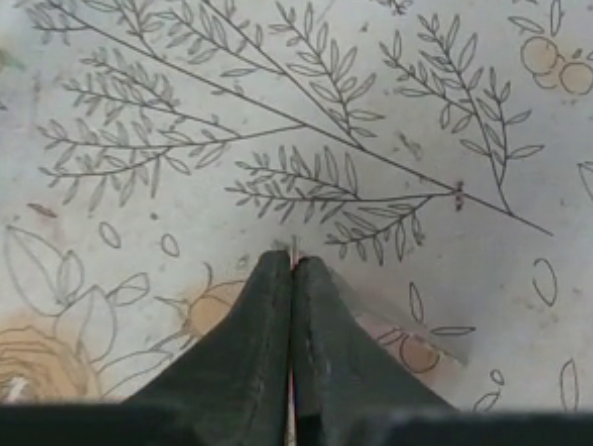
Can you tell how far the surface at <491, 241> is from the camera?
18.7 cm

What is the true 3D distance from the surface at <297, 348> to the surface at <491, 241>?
9.5 cm

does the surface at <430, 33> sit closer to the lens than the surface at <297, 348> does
no

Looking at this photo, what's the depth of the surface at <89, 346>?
19.3 cm

